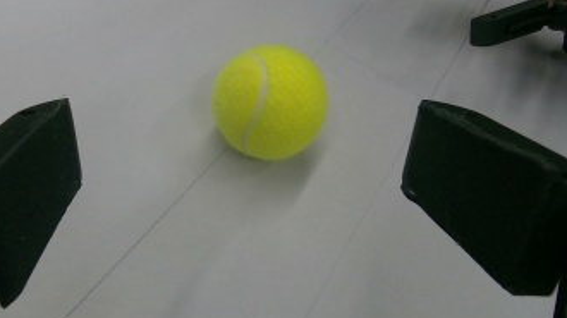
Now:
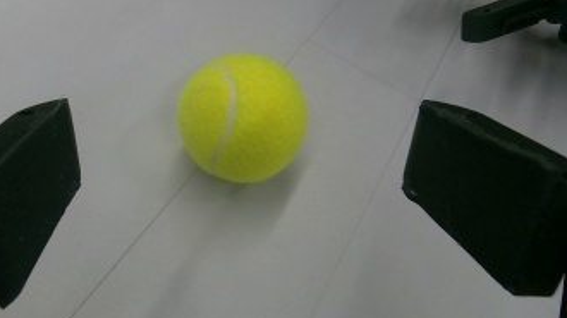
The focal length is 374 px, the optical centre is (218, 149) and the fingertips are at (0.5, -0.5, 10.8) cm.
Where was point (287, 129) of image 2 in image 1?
[311, 109]
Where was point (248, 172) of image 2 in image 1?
[274, 147]
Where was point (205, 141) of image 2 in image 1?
[237, 118]
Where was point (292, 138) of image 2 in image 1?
[315, 118]
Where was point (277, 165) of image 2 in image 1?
[300, 143]
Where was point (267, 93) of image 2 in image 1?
[294, 76]
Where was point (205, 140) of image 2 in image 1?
[237, 116]
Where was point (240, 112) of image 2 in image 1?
[270, 92]
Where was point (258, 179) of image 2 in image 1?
[282, 157]
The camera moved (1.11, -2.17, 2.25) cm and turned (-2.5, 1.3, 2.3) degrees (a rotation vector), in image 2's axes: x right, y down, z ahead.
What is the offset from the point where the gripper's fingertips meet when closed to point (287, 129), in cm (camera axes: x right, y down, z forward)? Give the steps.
Same point in image 1: (311, 109)
Lens distortion: small
Without the rotation = (311, 109) rotated by (2.5, -1.3, -2.3) degrees = (301, 89)
Shift in y = 89 - 129 = -40 px
Pixels from centre = 89 - 149 = -60 px
Depth = (focal length * move down - pixels from centre * move ahead) / shift = (374 * (-2.17) - (-60) * 2.25) / (-40) = (-811.58 - (-135)) / (-40) = -676.58 / (-40) = 16.9 cm
Right of the camera = (x - centre x) * depth / focal length = (287 - 218) * 16.9 / 374 = 3.1 cm
Down from the camera = (y - centre y) * depth / focal length = (129 - 149) * 16.9 / 374 = -0.9 cm
From the fingertips = (right, down, depth) - fingertips = (3.1, -0.9, 16.9) - (0.5, -0.5, 10.8) = (2.6, -0.4, 6.1) cm
Between the fingers? no
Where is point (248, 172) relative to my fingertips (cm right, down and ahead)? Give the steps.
Same point in image 1: (274, 147)
Lens distortion: small
Without the rotation = (274, 147) rotated by (2.5, -1.3, -2.3) degrees = (265, 129)
Shift in y = 129 - 172 = -43 px
Pixels from centre = 129 - 149 = -20 px
Depth = (focal length * move down - pixels from centre * move ahead) / shift = (374 * (-2.17) - (-20) * 2.25) / (-43) = (-811.58 - (-45)) / (-43) = -766.58 / (-43) = 17.8 cm
Right of the camera = (x - centre x) * depth / focal length = (248 - 218) * 17.8 / 374 = 1.4 cm
Down from the camera = (y - centre y) * depth / focal length = (172 - 149) * 17.8 / 374 = 1.1 cm
From the fingertips = (right, down, depth) - fingertips = (1.4, 1.1, 17.8) - (0.5, -0.5, 10.8) = (0.9, 1.6, 7.0) cm
Between the fingers? no
